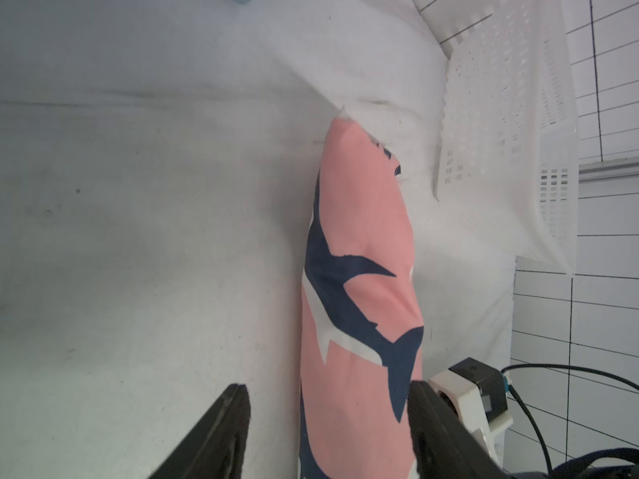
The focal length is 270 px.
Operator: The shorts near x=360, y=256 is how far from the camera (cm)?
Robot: Estimated at 15.8 cm.
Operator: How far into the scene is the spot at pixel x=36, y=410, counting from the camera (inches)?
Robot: Roughly 3.9 in from the viewpoint.
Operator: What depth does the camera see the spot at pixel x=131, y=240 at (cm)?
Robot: Around 12.0 cm.
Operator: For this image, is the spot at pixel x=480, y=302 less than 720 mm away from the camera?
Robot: Yes
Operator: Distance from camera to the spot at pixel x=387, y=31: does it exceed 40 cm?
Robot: No
